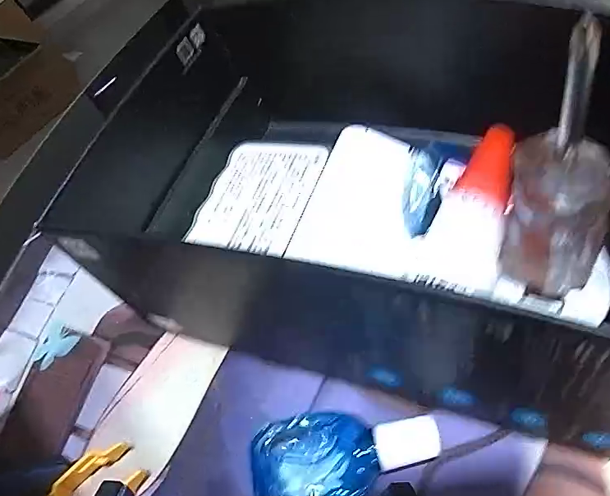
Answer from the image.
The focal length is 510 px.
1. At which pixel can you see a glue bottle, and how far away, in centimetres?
(479, 184), 14 cm
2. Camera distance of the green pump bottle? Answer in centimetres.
Not in view.
